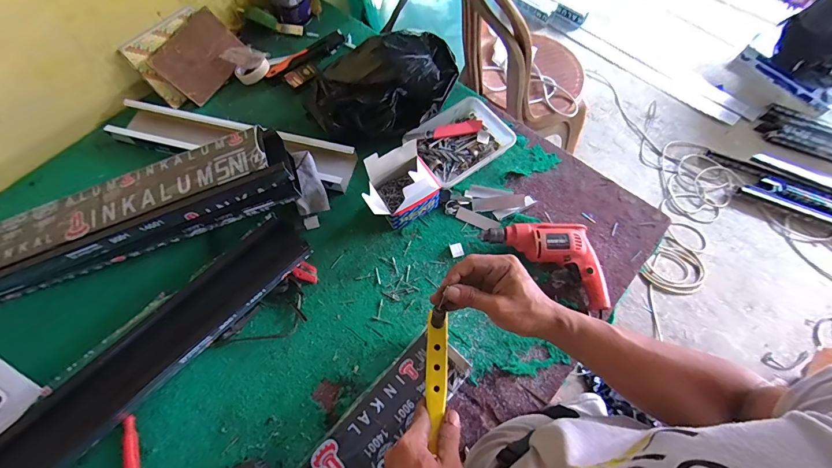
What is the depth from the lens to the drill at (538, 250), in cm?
75.2
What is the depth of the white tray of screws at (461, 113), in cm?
86.2
